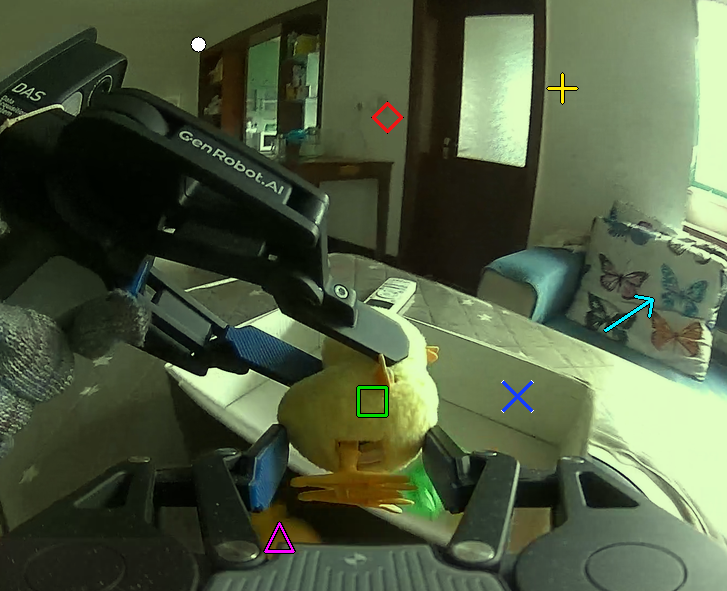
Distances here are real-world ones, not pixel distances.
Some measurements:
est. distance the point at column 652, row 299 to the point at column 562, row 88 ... 1109 millimetres
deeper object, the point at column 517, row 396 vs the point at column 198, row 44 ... The point at column 198, row 44
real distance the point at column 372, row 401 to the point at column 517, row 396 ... 239 millimetres
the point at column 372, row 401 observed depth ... 129 millimetres
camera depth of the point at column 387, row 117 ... 2393 millimetres
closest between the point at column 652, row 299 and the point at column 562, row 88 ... The point at column 652, row 299
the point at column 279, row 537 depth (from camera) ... 172 millimetres
